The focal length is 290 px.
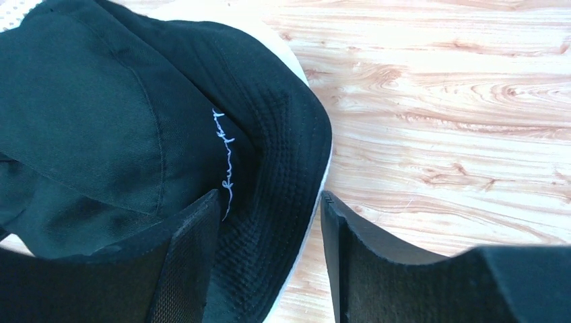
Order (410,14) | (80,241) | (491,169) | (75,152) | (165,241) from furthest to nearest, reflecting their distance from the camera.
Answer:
(410,14), (491,169), (80,241), (75,152), (165,241)

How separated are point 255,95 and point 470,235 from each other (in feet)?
1.081

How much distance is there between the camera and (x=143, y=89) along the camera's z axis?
0.447 feet

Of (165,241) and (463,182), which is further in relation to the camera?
(463,182)

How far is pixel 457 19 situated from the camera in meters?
0.406

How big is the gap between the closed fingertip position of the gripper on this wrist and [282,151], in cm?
4.0

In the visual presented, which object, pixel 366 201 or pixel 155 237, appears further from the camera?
pixel 366 201

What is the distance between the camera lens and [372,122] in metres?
0.400

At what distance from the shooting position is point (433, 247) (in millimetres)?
358

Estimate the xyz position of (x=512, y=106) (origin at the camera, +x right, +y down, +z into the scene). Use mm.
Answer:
(299, -69, 373)

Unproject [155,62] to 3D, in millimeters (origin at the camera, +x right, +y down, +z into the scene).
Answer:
(-65, -50, 147)

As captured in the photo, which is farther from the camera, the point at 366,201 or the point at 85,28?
the point at 366,201

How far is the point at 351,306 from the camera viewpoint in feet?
0.275

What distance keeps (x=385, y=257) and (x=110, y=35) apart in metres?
0.154

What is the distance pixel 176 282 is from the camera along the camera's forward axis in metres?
0.087

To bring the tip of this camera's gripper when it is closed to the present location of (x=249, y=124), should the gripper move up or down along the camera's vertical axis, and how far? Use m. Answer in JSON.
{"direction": "up", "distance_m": 0.042}

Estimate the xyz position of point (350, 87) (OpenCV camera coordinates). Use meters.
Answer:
(0.097, -0.103, 0.414)

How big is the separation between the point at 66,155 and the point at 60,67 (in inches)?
1.54

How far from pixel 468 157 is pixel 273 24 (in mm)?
340

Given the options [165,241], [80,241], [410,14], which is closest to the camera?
[165,241]

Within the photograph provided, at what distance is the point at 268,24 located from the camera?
45.5 centimetres

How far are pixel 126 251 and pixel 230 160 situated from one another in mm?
101

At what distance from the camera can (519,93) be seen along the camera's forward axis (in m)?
0.375

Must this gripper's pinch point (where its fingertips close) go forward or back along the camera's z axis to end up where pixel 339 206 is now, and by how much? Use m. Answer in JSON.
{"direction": "back", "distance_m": 0.028}

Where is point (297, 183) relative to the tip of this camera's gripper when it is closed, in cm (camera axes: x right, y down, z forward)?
(1.5, -0.5, 2.6)

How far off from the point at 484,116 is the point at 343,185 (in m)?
0.205

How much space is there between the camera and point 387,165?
386 millimetres
